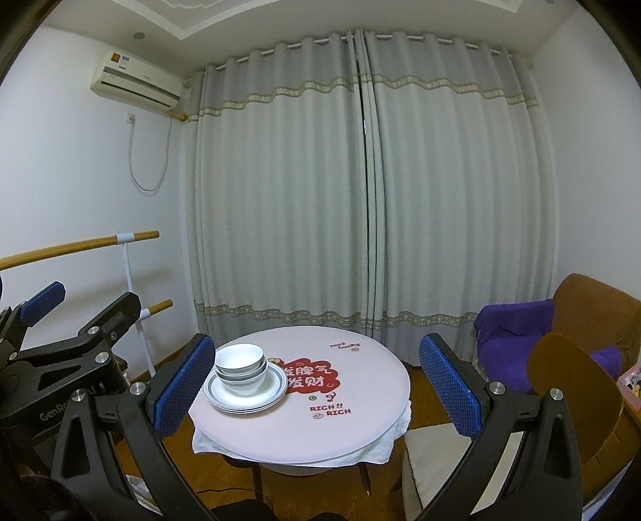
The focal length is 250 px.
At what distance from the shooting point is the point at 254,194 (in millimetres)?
1674

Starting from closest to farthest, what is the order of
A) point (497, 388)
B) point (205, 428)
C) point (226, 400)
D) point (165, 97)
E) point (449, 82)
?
1. point (497, 388)
2. point (205, 428)
3. point (226, 400)
4. point (449, 82)
5. point (165, 97)

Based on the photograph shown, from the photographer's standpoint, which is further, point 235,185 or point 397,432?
point 235,185

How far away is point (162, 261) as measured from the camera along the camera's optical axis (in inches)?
70.49

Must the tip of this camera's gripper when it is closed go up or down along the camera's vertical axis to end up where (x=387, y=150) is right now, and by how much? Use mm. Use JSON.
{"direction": "up", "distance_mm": 756}

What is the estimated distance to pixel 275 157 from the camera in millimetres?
1583

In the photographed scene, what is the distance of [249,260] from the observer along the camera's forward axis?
1.783 meters

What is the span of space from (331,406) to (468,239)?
1.353 metres

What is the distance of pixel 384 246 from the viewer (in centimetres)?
147.6

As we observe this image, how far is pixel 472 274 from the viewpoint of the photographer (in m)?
1.355

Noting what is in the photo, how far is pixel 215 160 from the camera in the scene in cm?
172.7

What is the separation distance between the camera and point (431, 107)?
1.211 meters

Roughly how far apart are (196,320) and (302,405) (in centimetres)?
204.3

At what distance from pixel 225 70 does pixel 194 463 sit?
9.201ft

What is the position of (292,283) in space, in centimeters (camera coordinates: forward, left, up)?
(172.8, 13.7, -11.6)

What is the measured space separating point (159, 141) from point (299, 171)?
4.271 ft

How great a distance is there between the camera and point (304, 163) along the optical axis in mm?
1531

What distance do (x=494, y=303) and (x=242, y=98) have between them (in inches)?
95.76

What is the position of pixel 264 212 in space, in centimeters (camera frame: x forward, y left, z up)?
(167.7, 33.3, 38.3)

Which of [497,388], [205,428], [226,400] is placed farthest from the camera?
[226,400]

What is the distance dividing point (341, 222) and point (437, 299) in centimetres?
80.4

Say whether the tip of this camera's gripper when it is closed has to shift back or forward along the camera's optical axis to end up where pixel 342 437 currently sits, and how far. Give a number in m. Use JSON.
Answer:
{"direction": "forward", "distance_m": 0.266}

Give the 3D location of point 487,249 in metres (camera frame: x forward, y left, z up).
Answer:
(1.291, -1.128, 0.117)

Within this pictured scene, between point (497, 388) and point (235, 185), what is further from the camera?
point (235, 185)

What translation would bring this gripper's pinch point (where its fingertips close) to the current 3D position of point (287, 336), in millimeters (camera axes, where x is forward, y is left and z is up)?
(734, 92, -213)

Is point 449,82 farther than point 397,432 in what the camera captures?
Yes

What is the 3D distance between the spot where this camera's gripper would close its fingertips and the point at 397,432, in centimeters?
44.5
